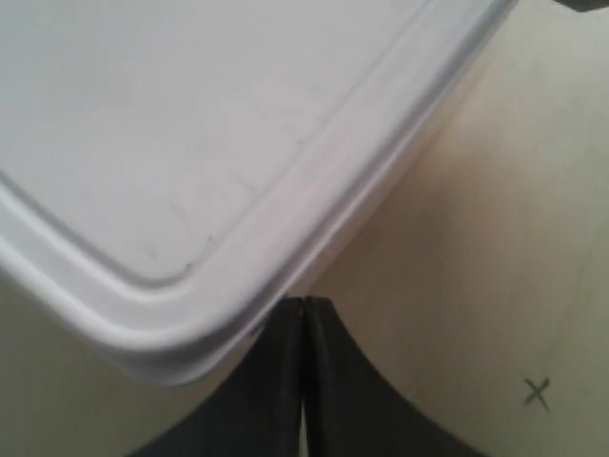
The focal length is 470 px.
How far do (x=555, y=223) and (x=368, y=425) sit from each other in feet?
0.39

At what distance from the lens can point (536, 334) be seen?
145 mm

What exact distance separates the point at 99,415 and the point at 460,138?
6.01 inches

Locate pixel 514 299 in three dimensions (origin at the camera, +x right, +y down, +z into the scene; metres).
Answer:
(0.067, 0.029, 0.149)

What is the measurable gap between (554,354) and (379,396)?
0.09 m

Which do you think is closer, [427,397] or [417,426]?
[417,426]

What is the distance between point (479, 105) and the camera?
17.3 centimetres

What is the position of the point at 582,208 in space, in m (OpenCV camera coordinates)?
(0.093, 0.000, 0.156)

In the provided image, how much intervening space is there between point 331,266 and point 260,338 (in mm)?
68

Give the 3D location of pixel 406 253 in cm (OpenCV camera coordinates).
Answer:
(3.5, 1.6, 15.8)

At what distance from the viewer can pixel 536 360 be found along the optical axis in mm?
142

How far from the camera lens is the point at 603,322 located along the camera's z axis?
0.472 feet

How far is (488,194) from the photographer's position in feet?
0.53

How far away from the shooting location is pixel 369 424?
6.6 cm

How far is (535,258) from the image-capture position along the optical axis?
0.500 feet

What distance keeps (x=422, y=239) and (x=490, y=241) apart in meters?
0.02

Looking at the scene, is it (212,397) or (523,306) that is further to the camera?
(523,306)

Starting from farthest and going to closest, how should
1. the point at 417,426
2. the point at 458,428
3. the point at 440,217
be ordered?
the point at 440,217
the point at 458,428
the point at 417,426

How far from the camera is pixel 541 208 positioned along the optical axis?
0.16 meters

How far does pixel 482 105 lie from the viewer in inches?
6.82

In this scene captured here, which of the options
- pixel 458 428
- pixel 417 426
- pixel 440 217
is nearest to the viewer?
pixel 417 426

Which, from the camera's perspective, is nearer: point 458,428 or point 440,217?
point 458,428
